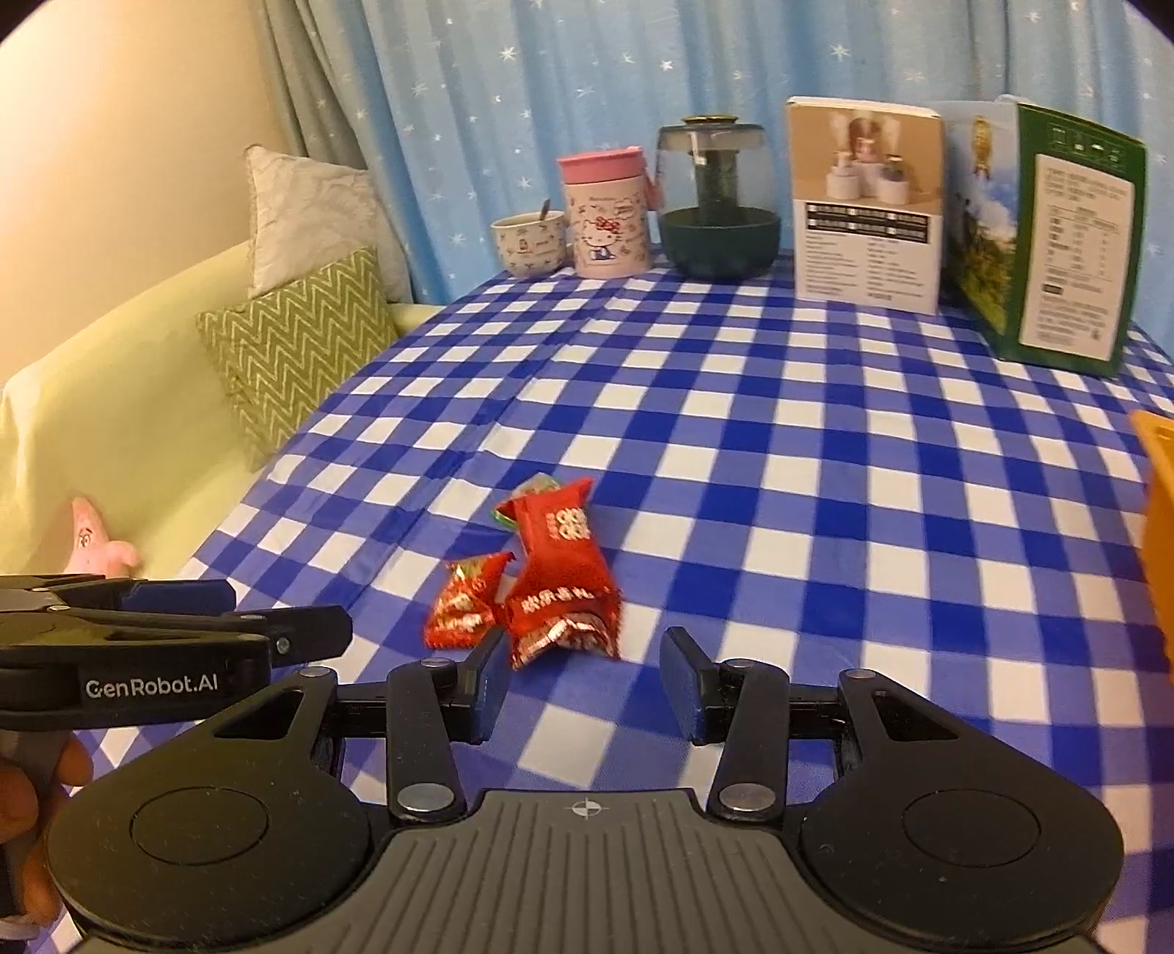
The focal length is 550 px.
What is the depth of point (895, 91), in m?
0.40
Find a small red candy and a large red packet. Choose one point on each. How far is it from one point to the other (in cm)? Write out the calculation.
Small red candy: at (462, 614), depth ≈ 21.9 cm
Large red packet: at (564, 597), depth ≈ 21.3 cm
Offset across the image ≈ 4.3 cm
Depth offset = 21.9 - 21.3 = 0.6 cm
Distance = sqrt(offset across the image^2 + depth offset^2) = sqrt(4.3^2 + 0.6^2) = 4.3 cm
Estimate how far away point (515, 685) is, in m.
0.20
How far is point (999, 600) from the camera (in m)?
0.18
